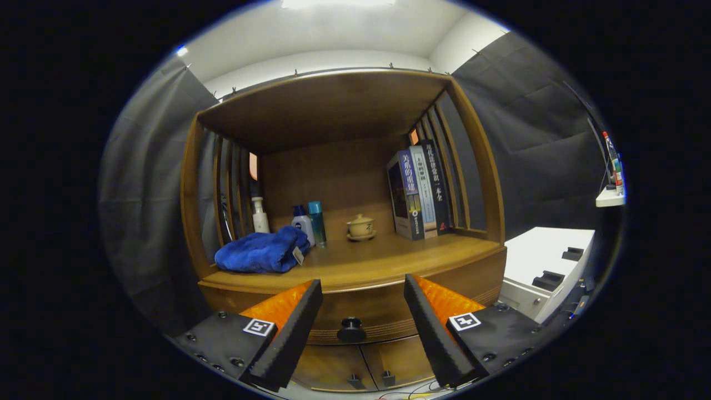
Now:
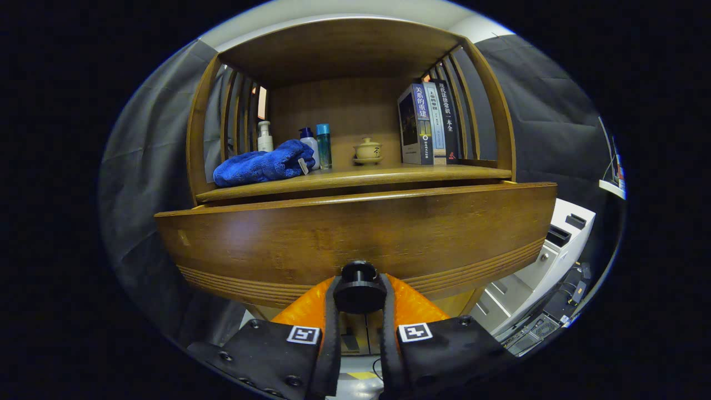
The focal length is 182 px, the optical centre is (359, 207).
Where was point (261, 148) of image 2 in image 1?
[257, 226]
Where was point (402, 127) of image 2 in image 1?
[393, 197]
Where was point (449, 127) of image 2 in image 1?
[438, 196]
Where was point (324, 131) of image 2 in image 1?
[317, 210]
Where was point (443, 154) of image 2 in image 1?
[434, 227]
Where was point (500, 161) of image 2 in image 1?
[489, 232]
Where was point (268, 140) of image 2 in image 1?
[263, 217]
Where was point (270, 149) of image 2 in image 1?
[265, 229]
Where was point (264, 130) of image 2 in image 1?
[258, 206]
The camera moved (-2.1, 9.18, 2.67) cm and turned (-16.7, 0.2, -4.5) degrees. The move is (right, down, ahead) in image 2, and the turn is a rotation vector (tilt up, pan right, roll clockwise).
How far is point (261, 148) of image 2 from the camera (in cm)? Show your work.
Same point in image 1: (257, 226)
Lens distortion: too large to triangulate
Estimated depth: about 44.5 cm
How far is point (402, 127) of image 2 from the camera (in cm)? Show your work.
Same point in image 1: (393, 197)
Lens distortion: too large to triangulate
Estimated depth: about 50.4 cm
